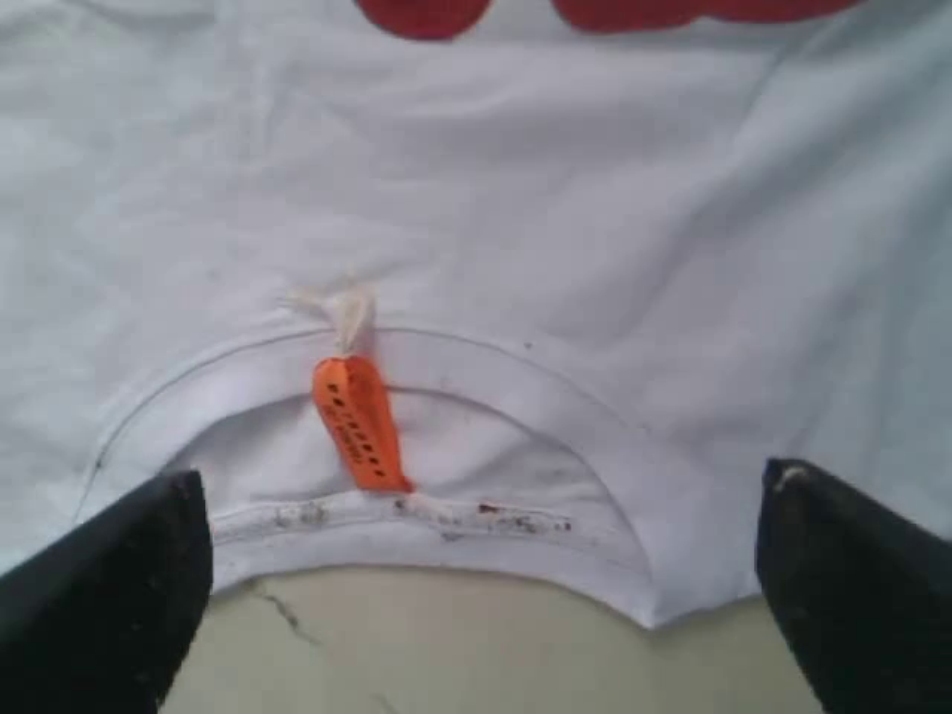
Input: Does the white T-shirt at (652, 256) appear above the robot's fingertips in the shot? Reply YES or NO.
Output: YES
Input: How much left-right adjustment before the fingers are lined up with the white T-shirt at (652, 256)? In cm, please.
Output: right: 4.7
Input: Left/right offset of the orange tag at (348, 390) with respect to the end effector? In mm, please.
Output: left: 36
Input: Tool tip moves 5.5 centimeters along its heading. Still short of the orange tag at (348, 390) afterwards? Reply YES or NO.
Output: YES
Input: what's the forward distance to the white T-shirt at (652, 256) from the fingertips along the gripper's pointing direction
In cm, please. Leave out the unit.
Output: 9.1
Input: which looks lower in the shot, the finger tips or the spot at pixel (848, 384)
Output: the finger tips
